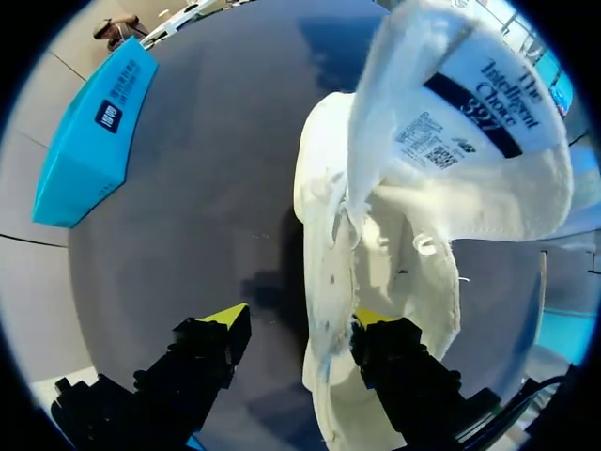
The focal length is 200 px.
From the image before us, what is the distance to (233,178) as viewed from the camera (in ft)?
0.640

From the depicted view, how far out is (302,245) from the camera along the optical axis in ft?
0.590

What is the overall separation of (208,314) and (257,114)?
0.231 m

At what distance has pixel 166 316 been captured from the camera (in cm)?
18.3

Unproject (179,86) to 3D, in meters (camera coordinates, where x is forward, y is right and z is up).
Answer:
(0.235, -0.211, 0.254)

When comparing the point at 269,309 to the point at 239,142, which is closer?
the point at 269,309

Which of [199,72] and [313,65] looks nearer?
[313,65]

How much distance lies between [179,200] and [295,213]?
13.7 centimetres

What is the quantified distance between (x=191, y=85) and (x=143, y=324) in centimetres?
37.7

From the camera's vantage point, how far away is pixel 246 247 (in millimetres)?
184

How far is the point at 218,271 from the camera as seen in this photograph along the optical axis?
18.4 centimetres

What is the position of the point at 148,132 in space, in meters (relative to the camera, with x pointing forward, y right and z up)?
(0.226, -0.244, 0.159)

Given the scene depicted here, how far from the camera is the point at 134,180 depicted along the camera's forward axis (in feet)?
0.703

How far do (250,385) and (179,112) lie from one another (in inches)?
14.81

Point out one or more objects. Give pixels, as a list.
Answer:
- tongue (470, 122)

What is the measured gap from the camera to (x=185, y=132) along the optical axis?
0.214 meters

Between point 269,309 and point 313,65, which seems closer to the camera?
point 269,309

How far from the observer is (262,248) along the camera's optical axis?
18.2 centimetres
